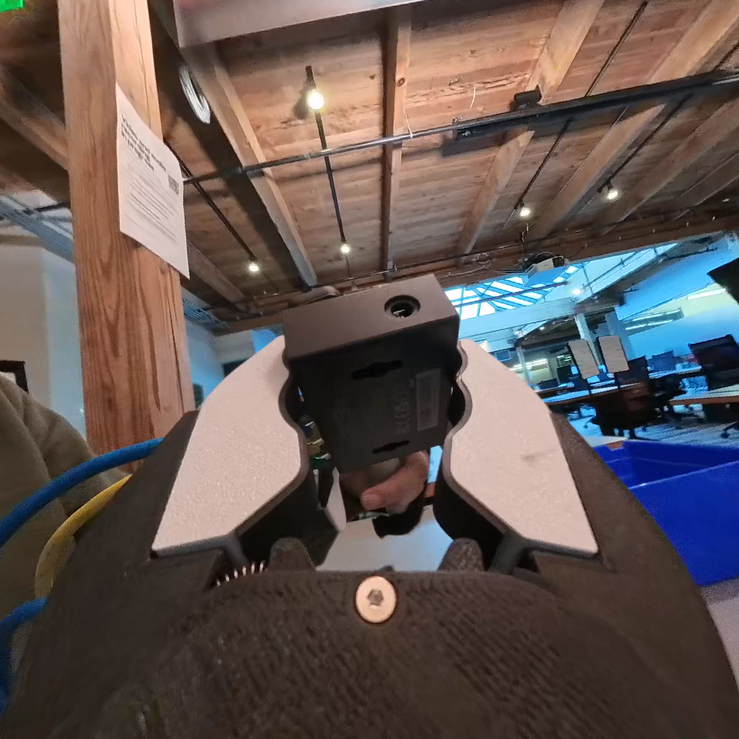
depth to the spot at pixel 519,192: 4.45 m.
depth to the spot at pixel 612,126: 3.55 m.
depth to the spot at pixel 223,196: 3.48 m.
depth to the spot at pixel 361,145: 2.63 m.
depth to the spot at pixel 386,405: 0.12 m.
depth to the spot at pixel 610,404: 3.10 m.
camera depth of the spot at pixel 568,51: 2.35 m.
